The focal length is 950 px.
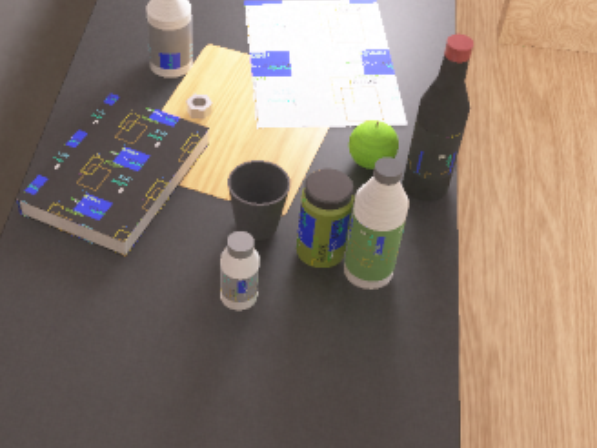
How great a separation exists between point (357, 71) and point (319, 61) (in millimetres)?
60

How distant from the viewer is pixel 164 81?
1376mm

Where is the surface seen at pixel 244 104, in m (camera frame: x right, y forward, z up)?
(-0.076, 1.350, 0.169)

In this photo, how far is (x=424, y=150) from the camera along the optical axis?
118.8cm

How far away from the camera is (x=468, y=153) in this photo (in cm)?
249.5

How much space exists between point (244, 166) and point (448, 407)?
373 millimetres

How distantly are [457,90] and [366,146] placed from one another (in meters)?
0.16

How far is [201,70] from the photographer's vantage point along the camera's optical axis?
1.40 metres

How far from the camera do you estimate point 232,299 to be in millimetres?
1096

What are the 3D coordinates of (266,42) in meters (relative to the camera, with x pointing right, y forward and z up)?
(-0.049, 1.448, 0.275)

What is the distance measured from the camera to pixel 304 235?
1.12 metres

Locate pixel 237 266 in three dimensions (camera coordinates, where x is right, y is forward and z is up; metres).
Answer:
(-0.068, 1.055, -0.048)

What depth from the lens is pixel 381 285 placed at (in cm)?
114.4

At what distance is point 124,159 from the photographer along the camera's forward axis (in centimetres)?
122.1

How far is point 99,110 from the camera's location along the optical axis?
1.28 meters

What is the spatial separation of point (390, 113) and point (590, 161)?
1305 mm
